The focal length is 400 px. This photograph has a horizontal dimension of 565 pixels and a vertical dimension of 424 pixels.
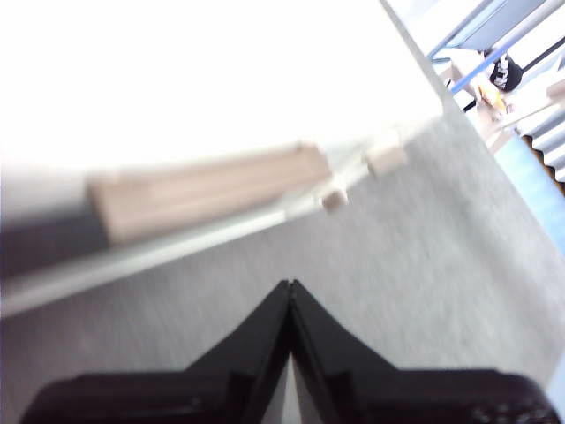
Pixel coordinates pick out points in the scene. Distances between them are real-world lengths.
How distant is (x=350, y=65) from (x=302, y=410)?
9.71 inches

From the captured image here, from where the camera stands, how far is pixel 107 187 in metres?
0.171

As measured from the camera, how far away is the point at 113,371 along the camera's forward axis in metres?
0.309

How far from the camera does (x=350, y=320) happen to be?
45.0 centimetres

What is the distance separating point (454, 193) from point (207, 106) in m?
0.578

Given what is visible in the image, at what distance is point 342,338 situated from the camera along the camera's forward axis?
0.091 m

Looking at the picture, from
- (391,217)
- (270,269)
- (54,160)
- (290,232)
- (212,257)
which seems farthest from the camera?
(391,217)

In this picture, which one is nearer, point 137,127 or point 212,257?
point 137,127

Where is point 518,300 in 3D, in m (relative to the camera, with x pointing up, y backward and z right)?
(-0.141, -0.642, 0.365)

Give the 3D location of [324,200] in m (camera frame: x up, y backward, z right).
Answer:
(0.013, -0.402, 0.035)

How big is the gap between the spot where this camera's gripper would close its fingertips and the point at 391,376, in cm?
6.9

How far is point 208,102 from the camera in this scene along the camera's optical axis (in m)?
0.204

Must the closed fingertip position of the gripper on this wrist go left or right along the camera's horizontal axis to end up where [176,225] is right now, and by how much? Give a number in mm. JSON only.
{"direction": "left", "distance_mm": 53}

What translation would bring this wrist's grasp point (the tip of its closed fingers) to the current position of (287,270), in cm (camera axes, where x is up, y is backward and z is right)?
(-3.4, -31.1, -0.3)

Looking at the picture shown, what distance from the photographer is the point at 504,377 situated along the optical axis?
0.056m

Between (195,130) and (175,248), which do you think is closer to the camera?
(195,130)

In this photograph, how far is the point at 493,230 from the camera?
69.8cm

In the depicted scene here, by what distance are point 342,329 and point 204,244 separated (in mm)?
301

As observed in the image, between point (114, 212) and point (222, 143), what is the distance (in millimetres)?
61

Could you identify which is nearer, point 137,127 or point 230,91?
point 137,127

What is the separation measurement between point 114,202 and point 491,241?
2.146 feet

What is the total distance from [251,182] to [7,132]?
10.7 cm

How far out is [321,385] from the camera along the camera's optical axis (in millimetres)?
75

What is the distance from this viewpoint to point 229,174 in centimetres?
20.8

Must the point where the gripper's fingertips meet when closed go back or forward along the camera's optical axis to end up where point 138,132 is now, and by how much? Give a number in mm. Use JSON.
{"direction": "forward", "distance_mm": 52}

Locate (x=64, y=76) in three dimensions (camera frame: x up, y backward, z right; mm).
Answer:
(57, -169, -94)

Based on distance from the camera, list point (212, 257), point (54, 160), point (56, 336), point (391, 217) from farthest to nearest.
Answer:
point (391, 217), point (212, 257), point (56, 336), point (54, 160)
